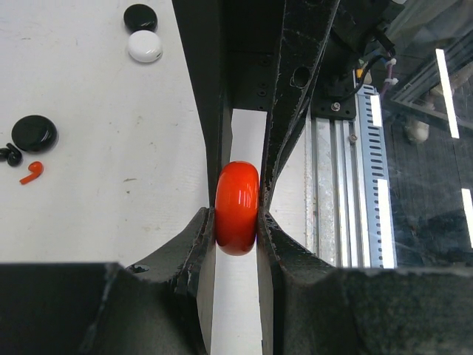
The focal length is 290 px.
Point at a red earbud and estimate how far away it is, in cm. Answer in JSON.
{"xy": [37, 168], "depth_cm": 35.0}
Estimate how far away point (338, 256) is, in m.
0.38
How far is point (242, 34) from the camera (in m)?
0.14
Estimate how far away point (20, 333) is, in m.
0.03
